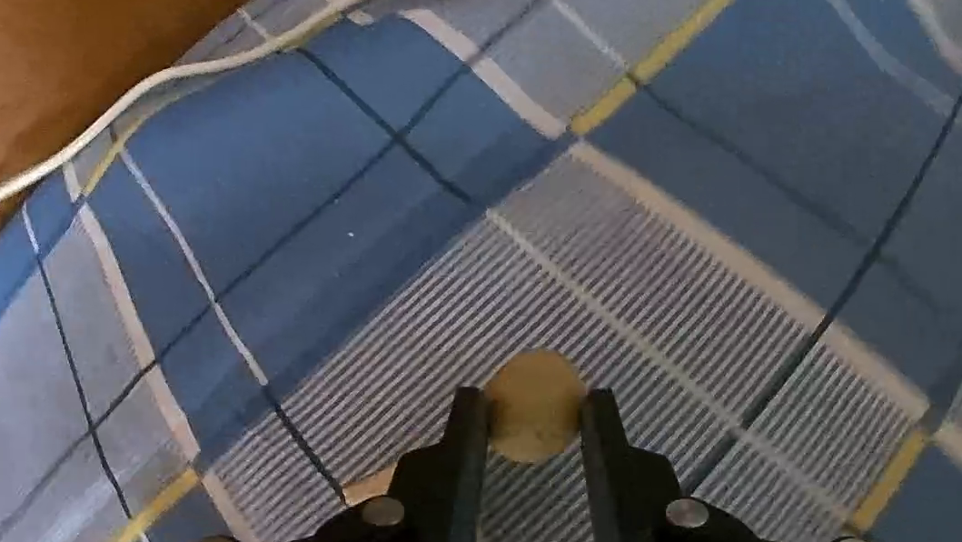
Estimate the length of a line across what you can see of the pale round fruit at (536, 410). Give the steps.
Real span ≈ 2.4 cm
Edge pixels: (529, 351), (542, 459)
Span in the image = √((542 - 529)² + (459 - 351)²) = 109 px
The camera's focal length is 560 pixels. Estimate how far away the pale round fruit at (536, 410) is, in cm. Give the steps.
Depth = focal length · real span / span in the image = 560 · 2.4 / 109 = 12.3 cm
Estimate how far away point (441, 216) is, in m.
0.188
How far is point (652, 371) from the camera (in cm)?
15.6
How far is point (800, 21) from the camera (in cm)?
19.8
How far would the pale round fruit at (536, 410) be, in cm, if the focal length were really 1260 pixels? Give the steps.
Depth = focal length · real span / span in the image = 1260 · 2.4 / 109 = 27.7 cm
